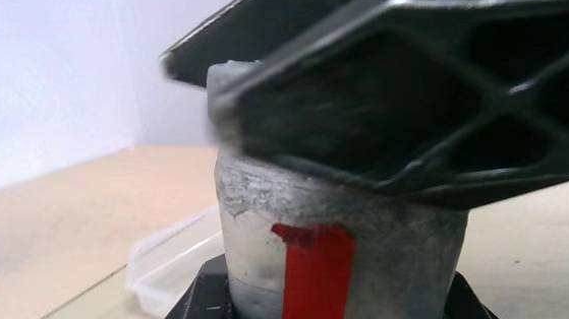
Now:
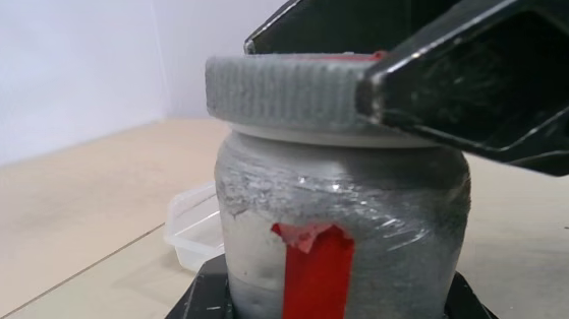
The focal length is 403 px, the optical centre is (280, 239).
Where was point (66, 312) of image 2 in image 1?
out of view
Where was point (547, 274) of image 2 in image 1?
[497, 311]
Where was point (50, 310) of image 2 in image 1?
out of view
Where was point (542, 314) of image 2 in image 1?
out of view
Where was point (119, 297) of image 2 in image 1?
out of view
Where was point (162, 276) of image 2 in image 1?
out of view
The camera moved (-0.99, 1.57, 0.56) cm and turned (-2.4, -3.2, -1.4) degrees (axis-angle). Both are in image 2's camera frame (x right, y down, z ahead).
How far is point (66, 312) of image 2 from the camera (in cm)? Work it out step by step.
In image 1: out of view, so can't triangulate
Depth by eye ~ 22.7 cm
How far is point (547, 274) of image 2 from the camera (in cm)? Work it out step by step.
In image 1: (497, 311)
Lens distortion: small
Without the rotation = (497, 311) rotated by (2.4, 3.2, 1.4) degrees = (524, 301)
Disparity in y = 301 - 274 = 27 px
Pixels from centre = 301 - 239 = 62 px
Depth = (focal length * move down - pixels from centre * move ahead) / disparity = (403 * 1.57 - 62 * 0.56) / 27 = (632.71 - 34.72) / 27 = 597.99 / 27 = 22.1 cm
